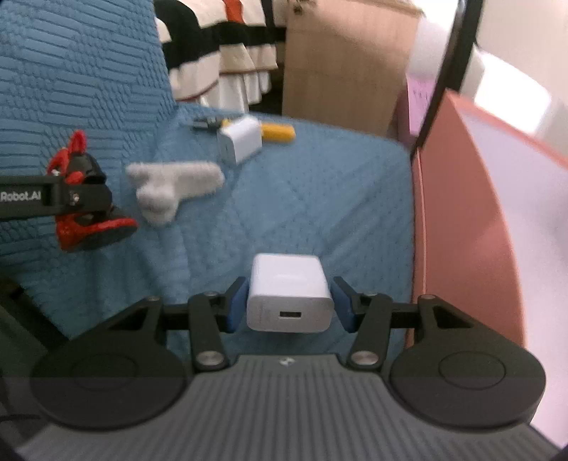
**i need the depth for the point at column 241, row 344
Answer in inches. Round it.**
~7 inches

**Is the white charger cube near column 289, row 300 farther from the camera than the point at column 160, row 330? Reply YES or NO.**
YES

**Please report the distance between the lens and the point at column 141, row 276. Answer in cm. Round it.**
~20 centimeters

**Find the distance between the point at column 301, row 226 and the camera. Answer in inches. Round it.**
~10 inches

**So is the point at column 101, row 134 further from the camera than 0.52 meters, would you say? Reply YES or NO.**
NO

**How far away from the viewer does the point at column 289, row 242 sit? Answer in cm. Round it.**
~24 centimeters

